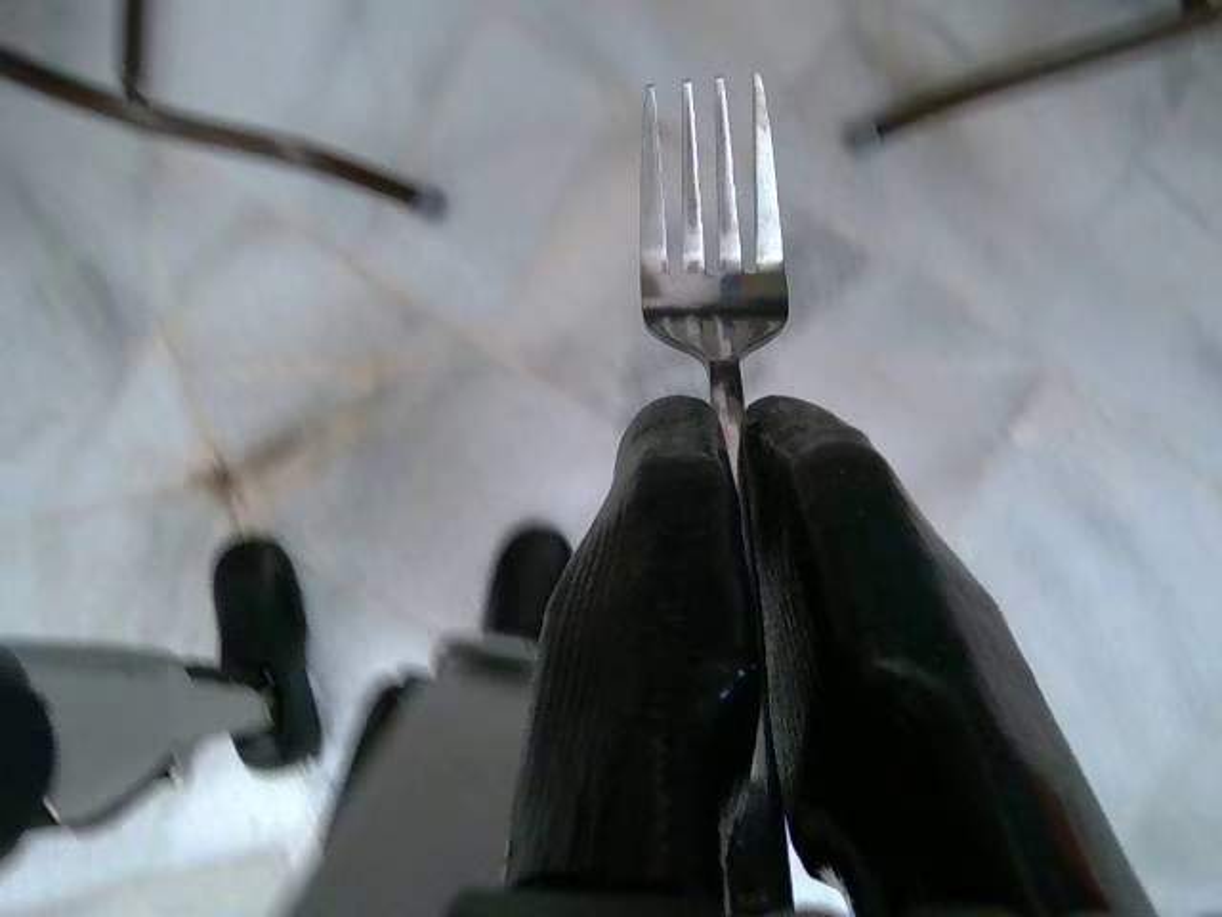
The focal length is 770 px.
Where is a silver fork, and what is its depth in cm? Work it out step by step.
Pixel: (718, 314)
Edges: (642, 288), (783, 274)
Size in pixels = sqrt((783 - 642)^2 + (288 - 274)^2) = 142 px
Physical size: about 2.2 cm
Distance = focal length * physical size / size in pixels = 770 * 2.2 / 142 = 11.9 cm
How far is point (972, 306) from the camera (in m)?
0.686
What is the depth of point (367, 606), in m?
0.659
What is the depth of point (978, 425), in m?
0.676
